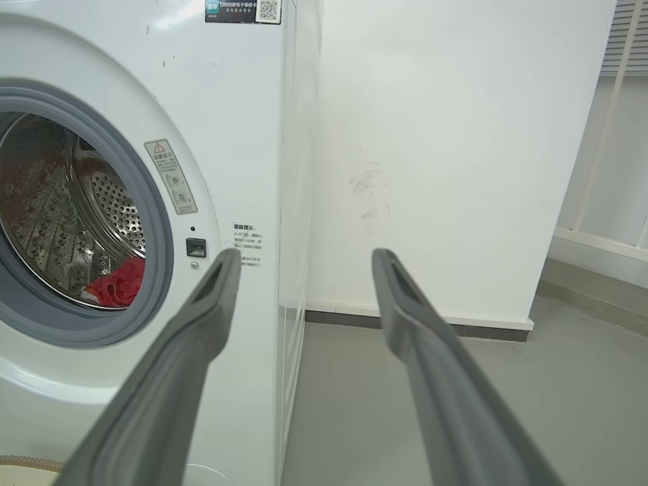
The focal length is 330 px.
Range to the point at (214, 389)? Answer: 42.7 cm.
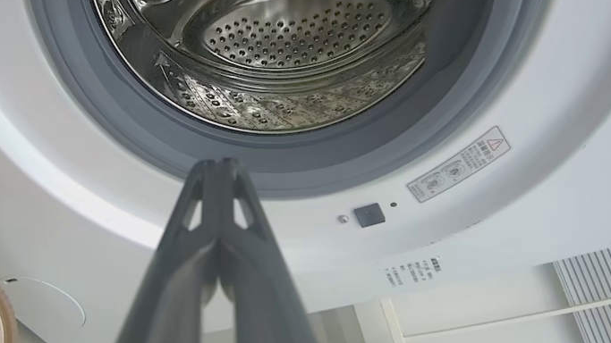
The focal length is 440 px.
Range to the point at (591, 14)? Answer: 30.5 cm.
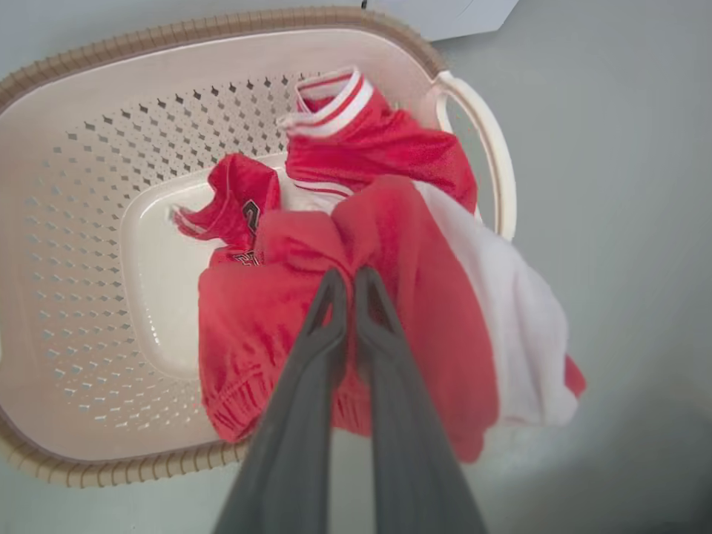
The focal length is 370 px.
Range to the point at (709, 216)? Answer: 39.1 cm.
